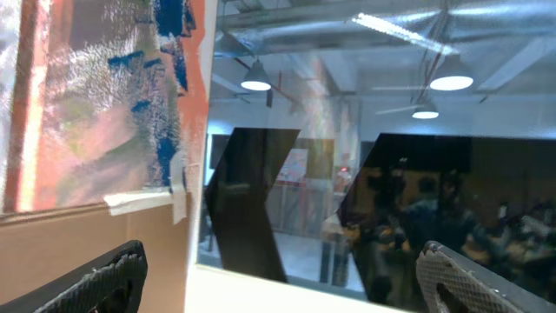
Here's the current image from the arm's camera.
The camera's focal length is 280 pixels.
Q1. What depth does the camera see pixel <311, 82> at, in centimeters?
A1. 76.7 cm

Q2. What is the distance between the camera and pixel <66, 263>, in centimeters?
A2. 50.6 cm

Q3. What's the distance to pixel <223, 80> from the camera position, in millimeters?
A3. 860 mm

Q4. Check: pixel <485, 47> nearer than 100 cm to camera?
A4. yes

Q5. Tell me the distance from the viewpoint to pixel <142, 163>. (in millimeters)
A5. 655 mm

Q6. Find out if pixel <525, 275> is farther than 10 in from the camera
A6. yes

